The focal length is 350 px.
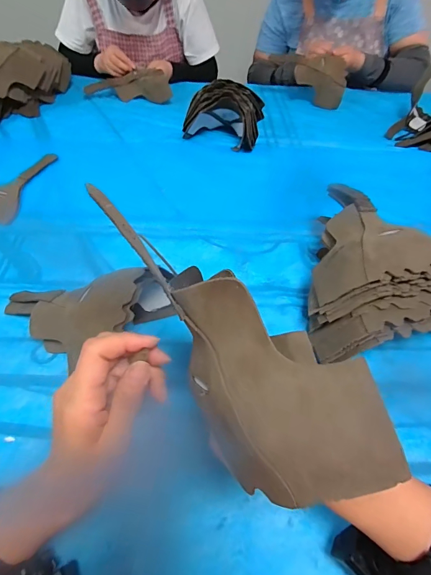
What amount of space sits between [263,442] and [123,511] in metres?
0.200

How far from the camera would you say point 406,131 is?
2.602ft

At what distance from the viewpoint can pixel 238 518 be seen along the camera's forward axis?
311 mm

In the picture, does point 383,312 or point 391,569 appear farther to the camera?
point 383,312

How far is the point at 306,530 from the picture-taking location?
0.310 metres

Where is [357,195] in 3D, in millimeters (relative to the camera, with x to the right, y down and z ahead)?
(187, -121, 468)

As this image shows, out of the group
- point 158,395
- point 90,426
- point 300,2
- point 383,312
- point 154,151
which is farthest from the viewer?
point 300,2

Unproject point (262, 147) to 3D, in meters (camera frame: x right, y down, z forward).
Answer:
(0.100, -0.299, 0.756)

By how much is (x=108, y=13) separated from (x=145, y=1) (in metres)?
0.183

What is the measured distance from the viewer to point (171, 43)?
1.037 metres

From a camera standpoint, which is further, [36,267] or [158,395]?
[36,267]

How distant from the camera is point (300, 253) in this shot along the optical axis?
1.780ft

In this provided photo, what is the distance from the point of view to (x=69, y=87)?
0.957 meters

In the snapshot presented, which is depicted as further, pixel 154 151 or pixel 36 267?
pixel 154 151

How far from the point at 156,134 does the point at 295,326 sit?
22.04 inches

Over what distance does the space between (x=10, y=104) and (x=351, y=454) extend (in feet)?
3.159

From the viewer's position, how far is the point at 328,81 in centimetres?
85.6

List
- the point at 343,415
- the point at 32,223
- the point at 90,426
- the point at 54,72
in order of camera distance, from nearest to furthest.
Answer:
the point at 343,415 → the point at 90,426 → the point at 32,223 → the point at 54,72

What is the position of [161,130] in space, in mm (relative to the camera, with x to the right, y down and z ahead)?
(-122, -357, 803)

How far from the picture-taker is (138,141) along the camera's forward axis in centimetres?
75.7

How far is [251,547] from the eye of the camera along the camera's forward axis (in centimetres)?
29.8

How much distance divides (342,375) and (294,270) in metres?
0.340

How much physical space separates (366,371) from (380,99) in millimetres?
987
